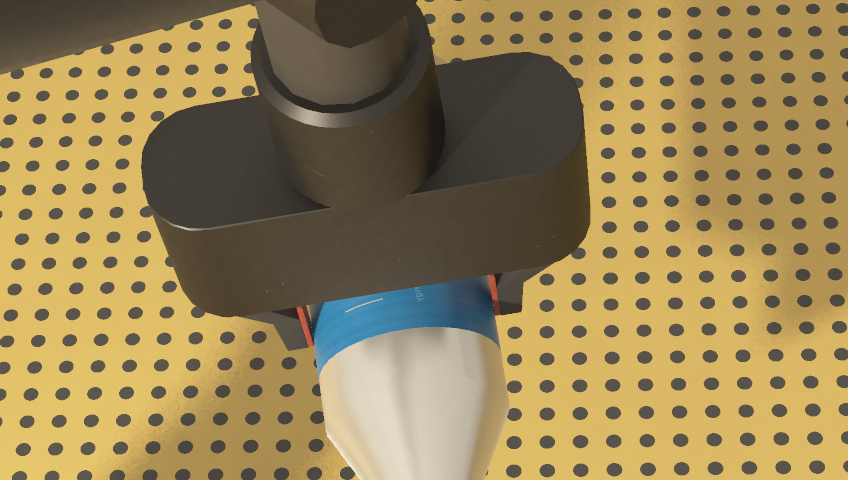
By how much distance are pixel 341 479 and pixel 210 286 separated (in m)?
0.222

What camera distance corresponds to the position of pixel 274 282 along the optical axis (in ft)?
2.714

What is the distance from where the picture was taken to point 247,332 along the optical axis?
1.075m

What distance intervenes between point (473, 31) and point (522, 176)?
38.3 cm

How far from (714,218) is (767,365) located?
77mm

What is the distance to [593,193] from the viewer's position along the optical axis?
1105mm

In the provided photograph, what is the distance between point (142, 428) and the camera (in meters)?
1.050

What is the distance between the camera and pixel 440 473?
87.0cm

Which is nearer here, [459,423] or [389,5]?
[389,5]

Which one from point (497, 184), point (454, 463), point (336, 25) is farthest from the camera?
point (454, 463)

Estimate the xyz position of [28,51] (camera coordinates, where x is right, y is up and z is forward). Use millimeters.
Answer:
(-93, 44, 608)

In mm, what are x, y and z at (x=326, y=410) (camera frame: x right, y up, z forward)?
(-34, -59, 892)

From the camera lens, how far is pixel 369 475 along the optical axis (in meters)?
0.880

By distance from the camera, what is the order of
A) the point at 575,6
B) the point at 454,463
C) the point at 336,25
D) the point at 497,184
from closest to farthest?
the point at 336,25
the point at 497,184
the point at 454,463
the point at 575,6

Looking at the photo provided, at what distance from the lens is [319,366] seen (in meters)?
0.901

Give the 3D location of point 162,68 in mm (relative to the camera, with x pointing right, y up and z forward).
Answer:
(-118, 77, 1164)

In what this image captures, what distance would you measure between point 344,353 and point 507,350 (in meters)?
0.186

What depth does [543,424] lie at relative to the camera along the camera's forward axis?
103.8 cm

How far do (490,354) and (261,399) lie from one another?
0.188m

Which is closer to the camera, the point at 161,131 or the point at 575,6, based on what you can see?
the point at 161,131

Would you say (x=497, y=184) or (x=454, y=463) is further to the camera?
(x=454, y=463)

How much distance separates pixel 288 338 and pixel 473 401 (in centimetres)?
7.3

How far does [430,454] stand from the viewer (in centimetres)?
87.0
